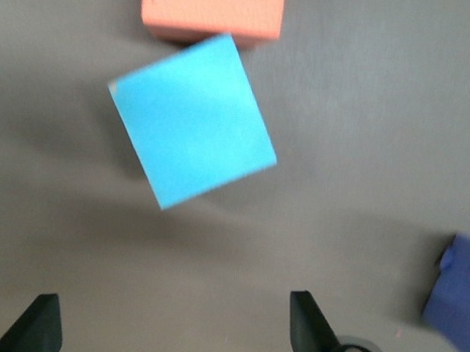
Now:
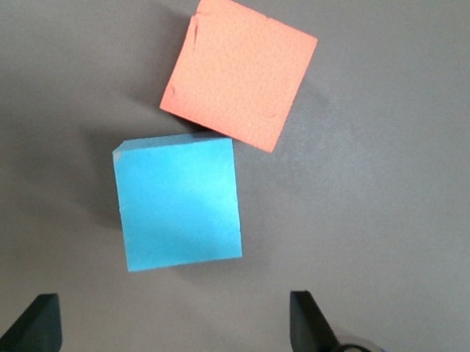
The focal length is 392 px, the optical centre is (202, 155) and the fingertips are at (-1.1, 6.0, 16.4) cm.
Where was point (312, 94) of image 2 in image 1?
out of view
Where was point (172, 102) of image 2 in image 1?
[154, 11]
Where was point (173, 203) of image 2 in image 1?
[186, 121]
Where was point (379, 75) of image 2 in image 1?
out of view
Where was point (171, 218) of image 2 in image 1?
[189, 139]
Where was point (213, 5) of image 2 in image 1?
out of view
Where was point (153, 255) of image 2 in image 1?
[182, 183]
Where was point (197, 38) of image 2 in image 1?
out of view
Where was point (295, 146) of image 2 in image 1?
[308, 39]
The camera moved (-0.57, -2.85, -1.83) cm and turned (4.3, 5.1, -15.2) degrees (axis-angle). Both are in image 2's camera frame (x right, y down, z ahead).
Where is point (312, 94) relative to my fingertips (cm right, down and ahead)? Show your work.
Match in image 1: out of view, so can't triangulate
Depth by eye ≈ 24.9 cm
Right of the camera = (x − centre x) × depth / focal length = (312 − 202) × 24.9 / 392 = 7.0 cm
Down from the camera = (y − centre y) × depth / focal length = (94 − 155) × 24.9 / 392 = -3.9 cm
From the fingertips = (right, down, depth) − fingertips = (7.0, -3.9, 24.9) − (-1.1, 6.0, 16.4) = (8.1, -9.9, 8.5) cm
If I closed now, would that point be between the fingertips? no
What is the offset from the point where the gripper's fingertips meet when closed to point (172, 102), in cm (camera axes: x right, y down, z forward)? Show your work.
Match in image 1: (154, 11)
Lens distortion: small
With the camera's turn undone = (154, 11) rotated by (-4.3, -5.1, 15.2) degrees = (155, 30)
Shift in y = 30 − 102 = -72 px
Pixels from centre = 30 − 155 = -125 px
Depth = (focal length × move down − pixels from centre × move ahead) / shift = (392 × (-2.85) − (-125) × (-1.83)) / (-72) = (-1117.2 − 228.75) / (-72) = -1345.95 / (-72) = 18.7 cm
Right of the camera = (x − centre x) × depth / focal length = (172 − 202) × 18.7 / 392 = -1.4 cm
Down from the camera = (y − centre y) × depth / focal length = (102 − 155) × 18.7 / 392 = -2.5 cm
From the fingertips = (right, down, depth) − fingertips = (-1.4, -2.5, 18.7) − (-1.1, 6.0, 16.4) = (-0.3, -8.5, 2.3) cm
If I closed now, would that point be between the fingertips? no
